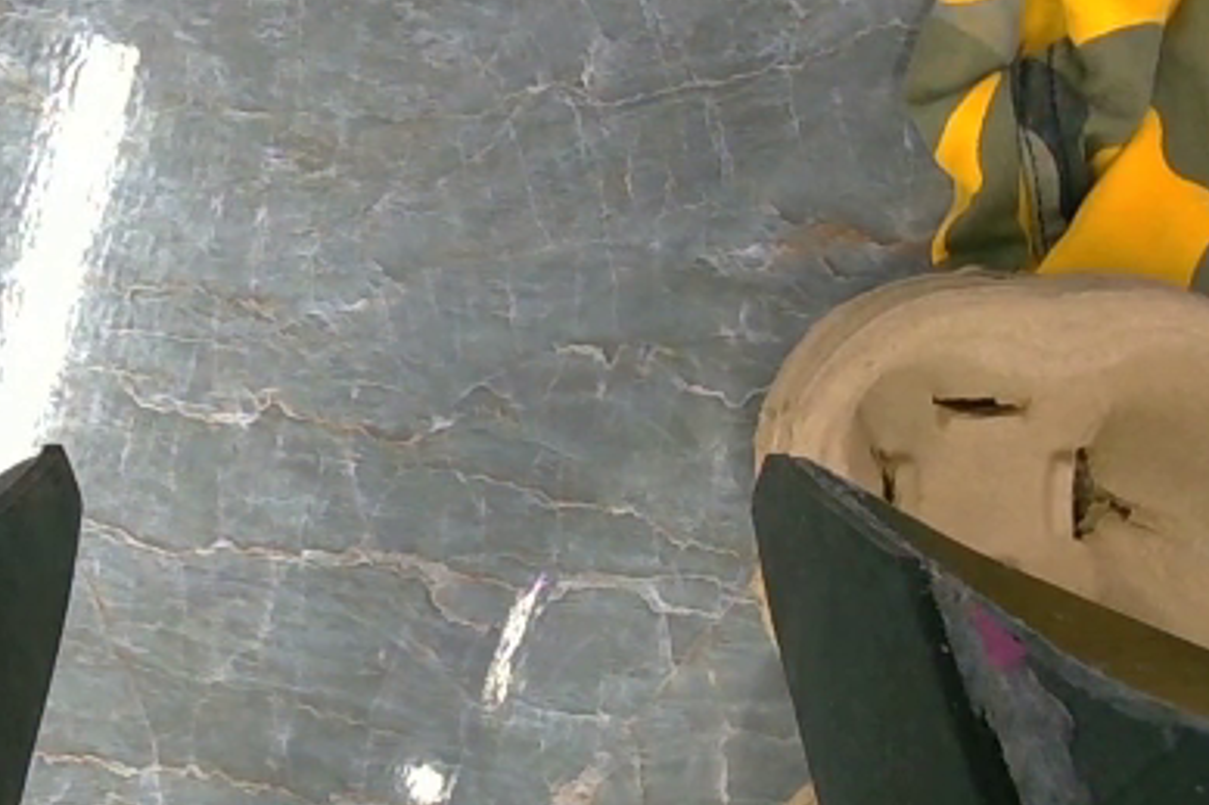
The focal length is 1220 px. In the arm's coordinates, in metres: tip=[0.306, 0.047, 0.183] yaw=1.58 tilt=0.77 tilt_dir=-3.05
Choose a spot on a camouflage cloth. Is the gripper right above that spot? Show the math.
Camouflage cloth: pixel (1170, 69)
Where the gripper would land: (478, 335)
Error right in the image ≈ 0.157 m
Error up in the image ≈ 0.063 m
Image right, in the arm's axes = (cos(yaw), sin(yaw)) = (cos(1.58), sin(1.58)) = (-0.009, 1.000)
Image up, in the arm's axes = (-sin(yaw), cos(yaw)) = (-1.000, -0.009)
Move = error right × image right + error up × image up = 0.157 × (-0.009, 1.000) + 0.063 × (-1.000, -0.009) = (-0.064, 0.156) m
Target = tip + move = (0.306, 0.047) + (-0.064, 0.156) = (0.242, 0.203) m
Distance to move = √((-0.064)² + 0.156²) = 0.169 m
Lined up (within 0.02 m)? 0.169 ≥ 0.02, so no
